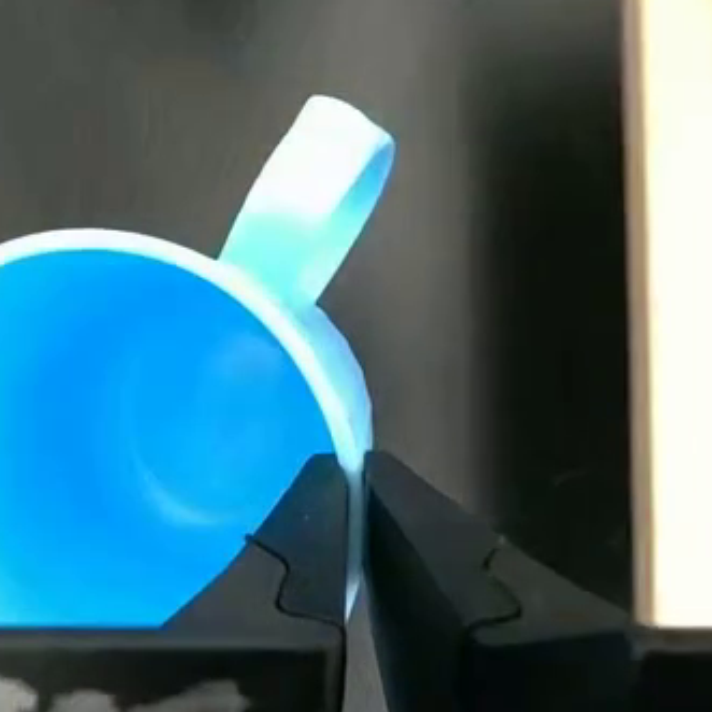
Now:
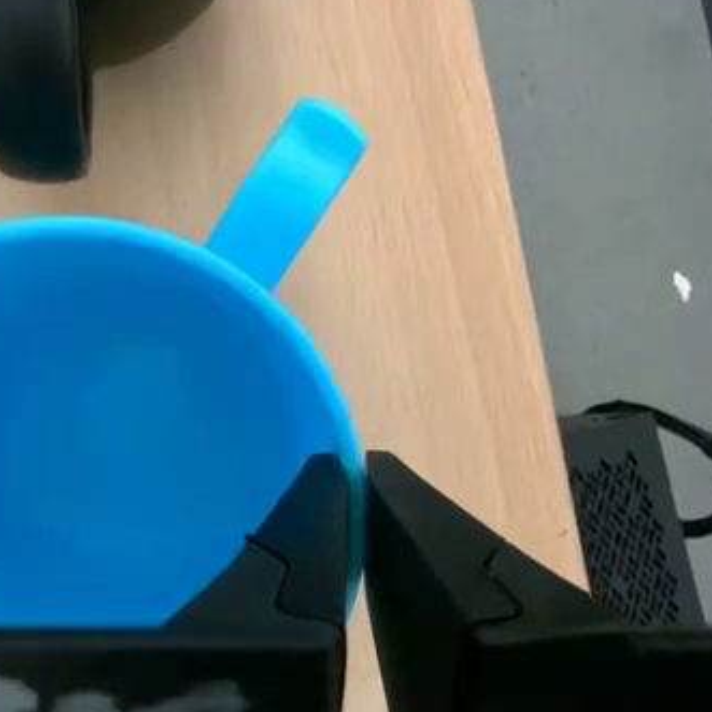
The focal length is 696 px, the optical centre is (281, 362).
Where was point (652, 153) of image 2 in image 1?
out of view
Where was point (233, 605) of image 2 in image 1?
on the gripper
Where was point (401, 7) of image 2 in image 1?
out of view
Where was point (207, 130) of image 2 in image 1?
out of view
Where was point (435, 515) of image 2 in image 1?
on the gripper
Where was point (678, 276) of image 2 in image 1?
out of view
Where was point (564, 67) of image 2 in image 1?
out of view
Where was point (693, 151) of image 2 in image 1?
out of view
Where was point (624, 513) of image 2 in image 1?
out of view
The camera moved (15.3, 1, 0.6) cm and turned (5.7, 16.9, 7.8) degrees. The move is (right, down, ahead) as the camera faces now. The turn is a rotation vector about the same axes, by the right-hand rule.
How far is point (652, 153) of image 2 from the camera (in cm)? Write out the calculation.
Match in image 1: out of view, so can't triangulate
Depth ≈ 134.9 cm
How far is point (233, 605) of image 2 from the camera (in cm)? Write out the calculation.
Match in image 1: it moves with the camera, so can't triangulate
Depth ≈ 6.0 cm
